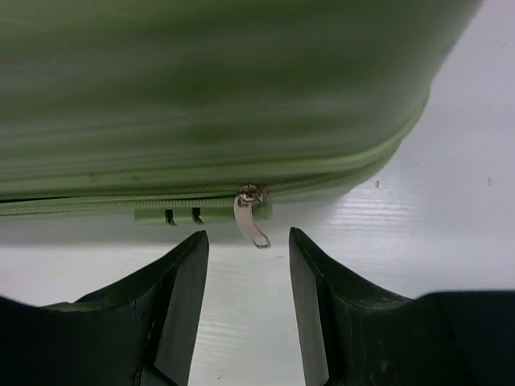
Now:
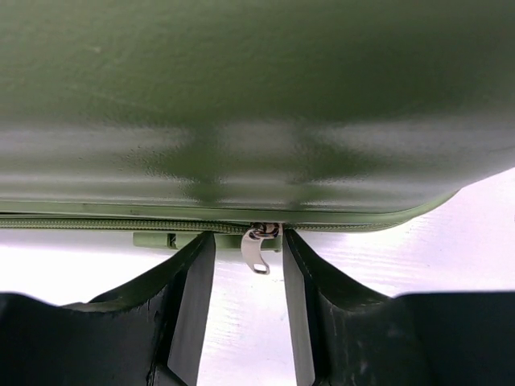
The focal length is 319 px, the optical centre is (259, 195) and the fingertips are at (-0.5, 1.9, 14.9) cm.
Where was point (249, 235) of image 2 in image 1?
[237, 202]
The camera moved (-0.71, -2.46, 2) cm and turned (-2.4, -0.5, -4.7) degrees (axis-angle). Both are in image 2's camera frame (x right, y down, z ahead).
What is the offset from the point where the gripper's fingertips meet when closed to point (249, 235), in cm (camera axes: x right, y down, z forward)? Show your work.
Same point in image 1: (237, 202)
Lens distortion: small
With the camera's turn undone = (237, 202) rotated by (2.4, 0.5, 4.7) degrees = (240, 187)
Shift in y = 187 - 235 = -48 px
Pixels from centre = 187 - 195 = -8 px
Depth = (focal length · move down - pixels from centre · move ahead) / shift = (319 · (-2.46) - (-8) · 2) / (-48) = (-784.74 - (-16)) / (-48) = -768.74 / (-48) = 16.0 cm
Right of the camera = (x - centre x) · depth / focal length = (249 - 259) · 16.0 / 319 = -0.5 cm
Down from the camera = (y - centre y) · depth / focal length = (235 - 195) · 16.0 / 319 = 2.0 cm
From the fingertips = (right, down, depth) - fingertips = (-0.5, 2.0, 16.0) - (-0.5, 1.9, 14.9) = (0.0, 0.1, 1.1) cm
Would closing now pinch that exact spot? maybe
